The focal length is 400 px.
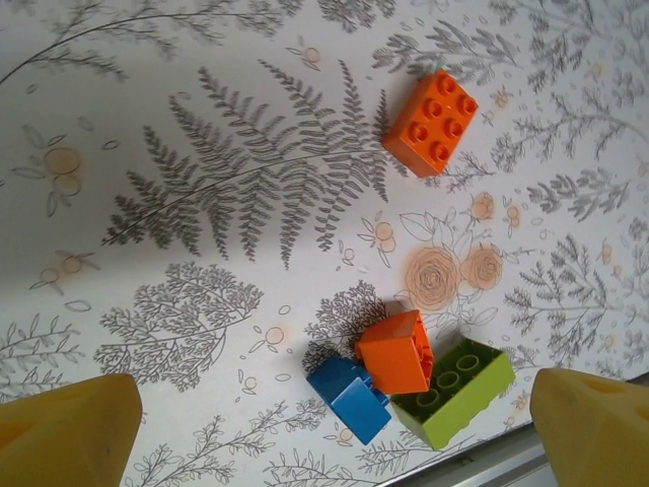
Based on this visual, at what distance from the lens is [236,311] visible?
0.192 m

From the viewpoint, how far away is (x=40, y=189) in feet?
0.524

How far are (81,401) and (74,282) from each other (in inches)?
4.28

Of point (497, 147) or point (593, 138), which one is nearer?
point (497, 147)

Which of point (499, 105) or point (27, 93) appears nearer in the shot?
point (27, 93)

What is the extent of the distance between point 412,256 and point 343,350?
0.067 m

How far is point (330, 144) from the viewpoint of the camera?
0.207m

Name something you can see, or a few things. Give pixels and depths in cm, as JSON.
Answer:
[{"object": "floral table cover", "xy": [203, 203], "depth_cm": 18.4}, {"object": "lime green brick", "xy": [456, 391], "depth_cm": 21.6}, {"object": "blue brick", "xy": [350, 398], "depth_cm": 18.3}, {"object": "orange brick", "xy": [398, 352], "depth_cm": 19.7}, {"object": "grey rail", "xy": [477, 469], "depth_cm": 24.8}]

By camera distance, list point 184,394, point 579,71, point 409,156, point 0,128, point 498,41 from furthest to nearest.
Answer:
point 579,71, point 498,41, point 409,156, point 184,394, point 0,128

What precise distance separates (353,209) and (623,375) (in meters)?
0.269

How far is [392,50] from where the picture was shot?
219mm

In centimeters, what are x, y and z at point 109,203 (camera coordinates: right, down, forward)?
(-9.5, -1.8, 17.0)

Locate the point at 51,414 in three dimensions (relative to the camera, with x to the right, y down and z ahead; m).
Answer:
(-0.050, 0.031, 0.071)

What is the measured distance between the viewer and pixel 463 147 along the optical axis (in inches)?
9.47

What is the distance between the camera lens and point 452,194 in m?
0.239

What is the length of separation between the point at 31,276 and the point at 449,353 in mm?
219

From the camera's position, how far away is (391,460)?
230mm

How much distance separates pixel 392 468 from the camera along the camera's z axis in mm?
231
